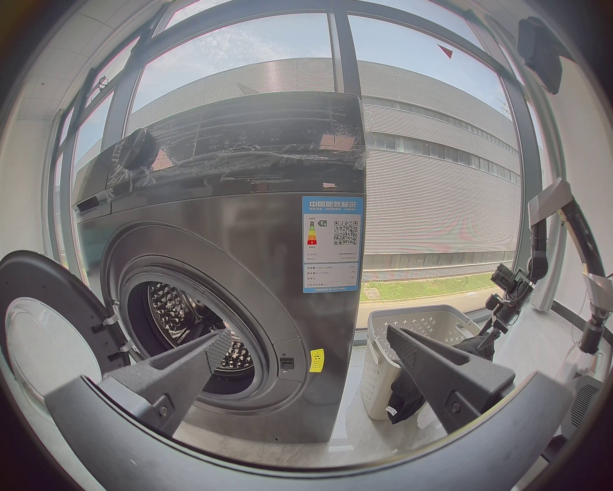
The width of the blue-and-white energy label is 6.5 cm.
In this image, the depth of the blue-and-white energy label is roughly 17.8 cm.
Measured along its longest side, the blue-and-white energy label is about 10.9 cm.
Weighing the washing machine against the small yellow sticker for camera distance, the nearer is the washing machine.
